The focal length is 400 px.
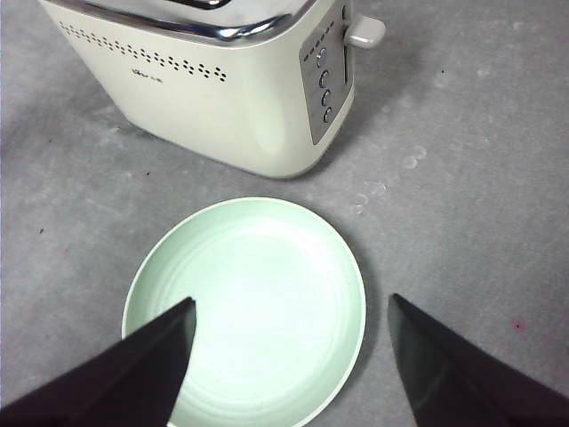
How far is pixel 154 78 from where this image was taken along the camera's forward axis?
0.329 meters

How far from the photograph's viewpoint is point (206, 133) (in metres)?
0.369

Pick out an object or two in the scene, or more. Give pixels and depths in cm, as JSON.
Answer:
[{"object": "plate", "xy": [258, 302], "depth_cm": 34.9}]

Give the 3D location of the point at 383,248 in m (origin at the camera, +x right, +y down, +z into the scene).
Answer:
(0.083, 0.033, 0.360)

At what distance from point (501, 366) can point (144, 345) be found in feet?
0.248

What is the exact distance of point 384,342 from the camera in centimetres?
32.2

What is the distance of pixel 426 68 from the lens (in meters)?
0.454

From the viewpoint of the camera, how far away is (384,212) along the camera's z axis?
0.377 m

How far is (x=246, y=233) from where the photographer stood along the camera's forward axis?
1.254 ft

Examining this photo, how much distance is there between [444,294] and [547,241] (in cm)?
10.0

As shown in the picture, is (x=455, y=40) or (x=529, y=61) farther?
(x=455, y=40)

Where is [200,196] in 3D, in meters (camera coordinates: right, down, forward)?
(-0.095, -0.017, 0.416)

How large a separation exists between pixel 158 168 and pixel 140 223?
6.8 cm

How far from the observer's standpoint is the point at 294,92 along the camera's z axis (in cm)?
30.2

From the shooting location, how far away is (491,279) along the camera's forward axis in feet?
1.091

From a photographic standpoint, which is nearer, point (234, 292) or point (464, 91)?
point (234, 292)

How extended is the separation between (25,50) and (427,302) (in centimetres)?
64.2

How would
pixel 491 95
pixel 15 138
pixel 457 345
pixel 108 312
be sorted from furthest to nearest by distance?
pixel 15 138 → pixel 491 95 → pixel 108 312 → pixel 457 345
